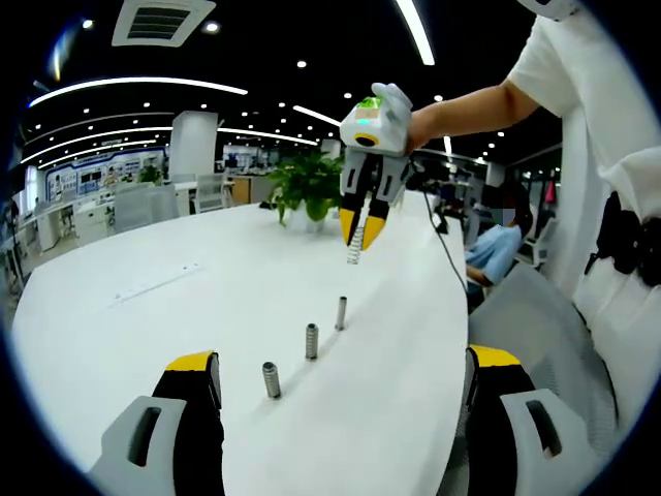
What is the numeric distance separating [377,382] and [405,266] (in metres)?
0.41

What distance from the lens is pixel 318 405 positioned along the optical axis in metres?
0.20

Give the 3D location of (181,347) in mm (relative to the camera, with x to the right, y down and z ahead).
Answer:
(-232, 141, 236)

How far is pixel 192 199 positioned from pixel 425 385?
10.446 ft

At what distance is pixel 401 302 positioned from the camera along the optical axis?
42.8cm

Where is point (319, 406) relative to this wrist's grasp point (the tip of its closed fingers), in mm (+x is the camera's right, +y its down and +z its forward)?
(-26, 118, 88)

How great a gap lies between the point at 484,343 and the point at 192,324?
1.644 ft

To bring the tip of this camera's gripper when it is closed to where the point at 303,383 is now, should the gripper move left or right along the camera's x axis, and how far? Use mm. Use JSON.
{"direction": "left", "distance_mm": 48}

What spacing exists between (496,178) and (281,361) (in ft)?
20.68

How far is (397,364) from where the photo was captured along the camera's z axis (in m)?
0.27

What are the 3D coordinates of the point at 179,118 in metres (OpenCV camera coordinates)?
(-4.056, -3.377, 3.653)

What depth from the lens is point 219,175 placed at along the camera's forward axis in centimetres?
269.4

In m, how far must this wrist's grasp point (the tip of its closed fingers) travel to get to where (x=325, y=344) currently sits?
0.21

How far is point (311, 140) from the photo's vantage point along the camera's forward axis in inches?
223.65

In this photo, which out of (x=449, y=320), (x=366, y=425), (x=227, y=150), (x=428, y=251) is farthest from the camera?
(x=227, y=150)

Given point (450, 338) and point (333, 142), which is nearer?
point (450, 338)

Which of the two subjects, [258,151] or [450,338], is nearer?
[450,338]

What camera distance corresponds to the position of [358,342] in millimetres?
314

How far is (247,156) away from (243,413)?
257.56 inches

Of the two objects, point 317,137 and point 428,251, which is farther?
point 317,137

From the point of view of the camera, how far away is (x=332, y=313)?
37.8 cm

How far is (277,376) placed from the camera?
194 mm

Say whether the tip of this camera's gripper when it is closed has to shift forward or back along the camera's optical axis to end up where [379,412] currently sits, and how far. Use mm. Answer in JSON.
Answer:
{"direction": "forward", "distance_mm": 84}

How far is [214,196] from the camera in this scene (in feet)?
8.79

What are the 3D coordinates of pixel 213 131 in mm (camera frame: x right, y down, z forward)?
(-3317, -3157, 4445)

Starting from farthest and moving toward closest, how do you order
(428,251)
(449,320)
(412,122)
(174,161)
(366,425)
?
(174,161) > (428,251) > (449,320) > (412,122) > (366,425)

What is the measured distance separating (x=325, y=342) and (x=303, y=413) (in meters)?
0.12
